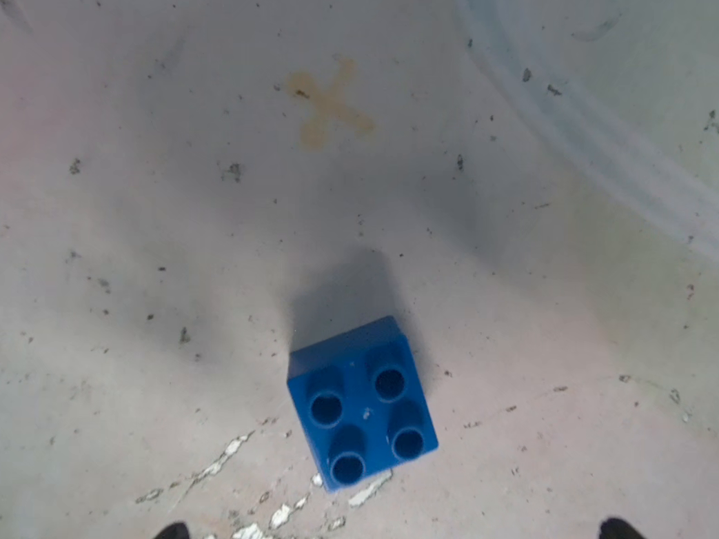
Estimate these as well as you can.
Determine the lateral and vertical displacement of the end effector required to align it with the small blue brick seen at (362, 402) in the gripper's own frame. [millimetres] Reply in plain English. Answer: The gripper is lined up with the small blue brick seen at (362, 402) once it moves 8 mm to the left and 4 mm up.
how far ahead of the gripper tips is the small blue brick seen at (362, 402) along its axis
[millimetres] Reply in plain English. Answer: Looking down the gripper's axis, the fingertips are behind the small blue brick seen at (362, 402) by 29 mm.
